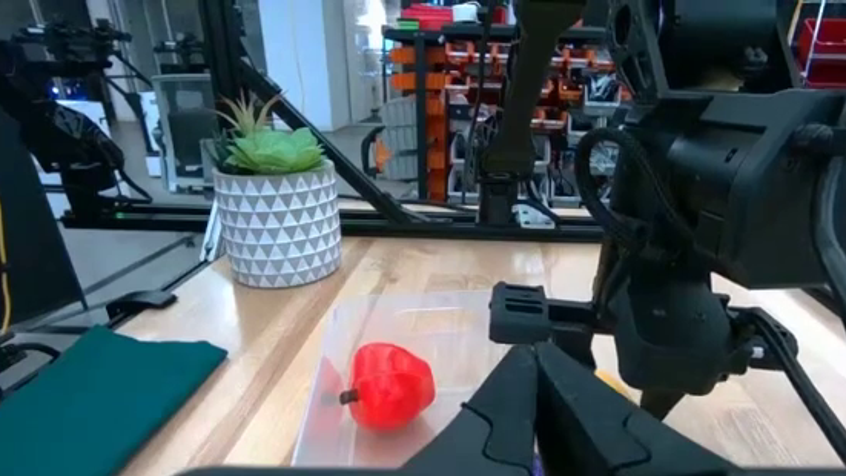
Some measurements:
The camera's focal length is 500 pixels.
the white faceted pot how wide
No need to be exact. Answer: Roughly 0.13 m
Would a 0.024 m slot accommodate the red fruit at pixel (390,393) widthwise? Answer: No
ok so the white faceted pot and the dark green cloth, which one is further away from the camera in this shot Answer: The white faceted pot
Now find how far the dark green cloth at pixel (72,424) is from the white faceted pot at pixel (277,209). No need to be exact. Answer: Roughly 0.27 m
